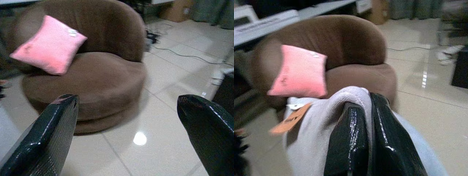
pixel x=332, y=158 vs pixel x=291, y=79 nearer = pixel x=332, y=158
pixel x=314, y=146 vs pixel x=305, y=74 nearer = pixel x=314, y=146
pixel x=263, y=51 camera depth = 34.3 inches
